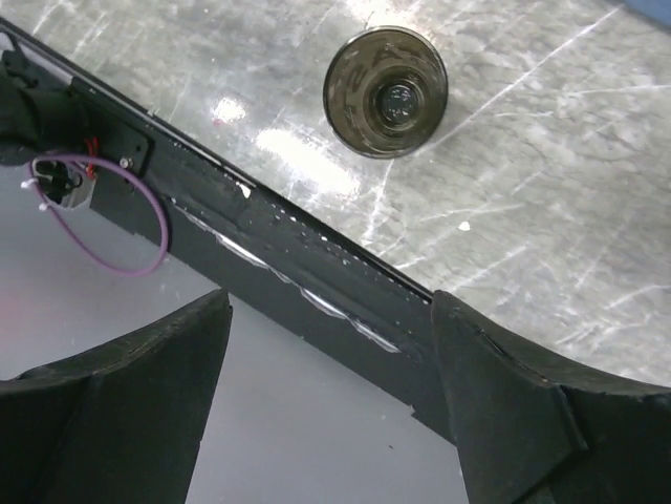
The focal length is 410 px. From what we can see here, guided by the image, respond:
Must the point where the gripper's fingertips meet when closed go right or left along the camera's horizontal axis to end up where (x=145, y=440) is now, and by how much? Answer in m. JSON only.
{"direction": "left", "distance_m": 0.037}

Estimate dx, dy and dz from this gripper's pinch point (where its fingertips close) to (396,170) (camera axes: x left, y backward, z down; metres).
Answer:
(-0.056, -0.243, -0.094)

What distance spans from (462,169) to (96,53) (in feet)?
1.32

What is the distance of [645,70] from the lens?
326 mm

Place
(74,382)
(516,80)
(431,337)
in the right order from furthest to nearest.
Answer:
(431,337), (516,80), (74,382)

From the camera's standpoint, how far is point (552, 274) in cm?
38.3

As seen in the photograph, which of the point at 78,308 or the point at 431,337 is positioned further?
the point at 78,308

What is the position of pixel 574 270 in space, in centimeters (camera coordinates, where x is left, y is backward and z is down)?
(-21.3, -37.8, 1.9)

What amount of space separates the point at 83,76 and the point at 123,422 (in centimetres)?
49.2

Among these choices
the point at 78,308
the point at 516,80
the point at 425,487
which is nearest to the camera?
the point at 516,80

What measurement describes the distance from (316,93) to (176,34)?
0.518 ft

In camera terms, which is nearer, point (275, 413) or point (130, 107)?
point (130, 107)

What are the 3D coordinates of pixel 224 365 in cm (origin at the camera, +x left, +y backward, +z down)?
(14.3, -49.7, 14.0)

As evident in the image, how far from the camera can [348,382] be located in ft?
1.51

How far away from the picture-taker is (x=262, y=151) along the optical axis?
0.42 meters

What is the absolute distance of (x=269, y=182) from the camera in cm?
42.7

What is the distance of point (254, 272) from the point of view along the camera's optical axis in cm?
45.3

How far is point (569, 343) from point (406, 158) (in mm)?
239

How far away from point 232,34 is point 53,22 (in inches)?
8.30

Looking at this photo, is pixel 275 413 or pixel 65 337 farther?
pixel 65 337

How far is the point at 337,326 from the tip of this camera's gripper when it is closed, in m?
0.30

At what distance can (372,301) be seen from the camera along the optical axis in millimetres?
431

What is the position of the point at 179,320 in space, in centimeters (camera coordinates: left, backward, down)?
(4.4, -11.1, 1.9)

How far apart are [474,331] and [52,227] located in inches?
22.14

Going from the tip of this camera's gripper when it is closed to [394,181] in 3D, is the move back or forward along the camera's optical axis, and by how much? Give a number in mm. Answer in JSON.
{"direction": "forward", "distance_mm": 247}

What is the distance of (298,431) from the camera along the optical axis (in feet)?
1.63

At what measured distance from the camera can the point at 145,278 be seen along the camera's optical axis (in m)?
0.49
